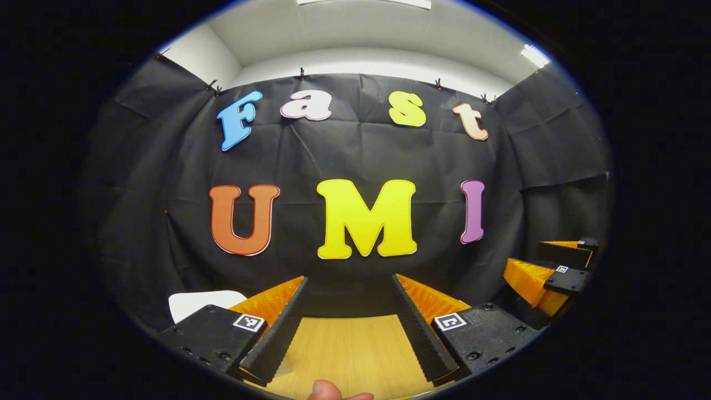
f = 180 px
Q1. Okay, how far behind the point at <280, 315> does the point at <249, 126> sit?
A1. approximately 56 cm

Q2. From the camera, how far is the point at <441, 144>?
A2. approximately 68 cm

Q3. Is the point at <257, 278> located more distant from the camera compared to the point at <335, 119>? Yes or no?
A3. no

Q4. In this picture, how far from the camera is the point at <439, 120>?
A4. approximately 72 cm

